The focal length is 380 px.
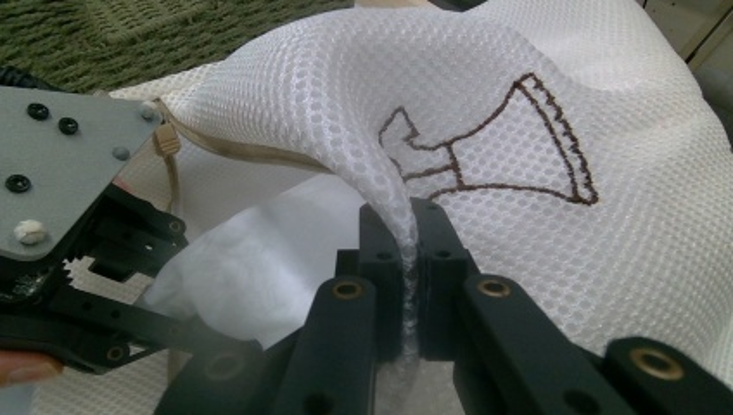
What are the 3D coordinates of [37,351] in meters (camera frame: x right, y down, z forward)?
(-0.119, 0.053, 0.136)

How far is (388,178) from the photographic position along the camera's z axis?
0.300 ft

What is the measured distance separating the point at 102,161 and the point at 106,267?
87 millimetres

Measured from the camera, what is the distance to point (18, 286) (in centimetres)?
12.5

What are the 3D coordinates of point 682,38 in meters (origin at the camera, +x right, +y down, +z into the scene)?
(0.920, -0.489, 1.087)

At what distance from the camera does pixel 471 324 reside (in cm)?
6.7

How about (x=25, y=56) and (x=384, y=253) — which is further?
(x=25, y=56)

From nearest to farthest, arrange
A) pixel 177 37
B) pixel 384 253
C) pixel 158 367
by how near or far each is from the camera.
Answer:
pixel 384 253 < pixel 158 367 < pixel 177 37

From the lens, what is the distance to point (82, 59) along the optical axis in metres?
0.263

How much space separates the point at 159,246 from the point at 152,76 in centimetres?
19.1

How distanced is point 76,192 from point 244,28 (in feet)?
0.889

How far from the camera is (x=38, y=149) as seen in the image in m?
0.098

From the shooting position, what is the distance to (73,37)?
0.825 ft

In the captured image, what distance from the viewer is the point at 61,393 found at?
7.71 inches

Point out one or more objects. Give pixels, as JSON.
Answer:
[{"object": "brown stitched emblem", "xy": [509, 142]}]

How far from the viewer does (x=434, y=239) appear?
0.085 meters

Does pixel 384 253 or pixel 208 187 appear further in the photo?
pixel 208 187

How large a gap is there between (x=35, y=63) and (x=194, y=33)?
0.106 m
